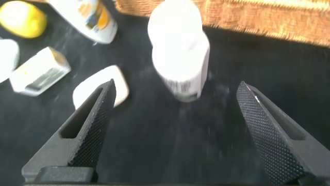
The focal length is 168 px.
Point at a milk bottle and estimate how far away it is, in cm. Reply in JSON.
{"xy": [179, 49], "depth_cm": 13.6}
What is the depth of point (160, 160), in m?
0.239
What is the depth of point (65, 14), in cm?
22.3
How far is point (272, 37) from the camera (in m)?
0.249
